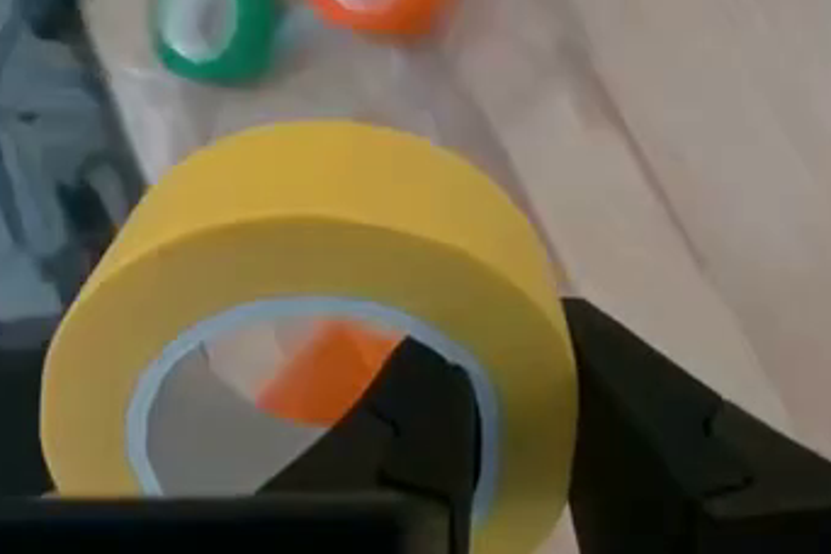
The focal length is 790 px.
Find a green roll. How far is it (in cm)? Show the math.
Location: (217, 13)
Edges: (154, 3), (275, 31)
Size in the image = sqrt((275 - 154)^2 + (31 - 3)^2) = 124 px
Physical size ≈ 6.1 cm
Depth = focal length * physical size / size in the image = 790 * 6.1 / 124 = 38.9 cm
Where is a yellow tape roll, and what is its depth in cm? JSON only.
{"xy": [319, 210], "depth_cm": 7.4}
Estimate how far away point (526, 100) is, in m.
0.317
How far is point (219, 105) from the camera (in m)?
0.393
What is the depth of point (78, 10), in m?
0.445
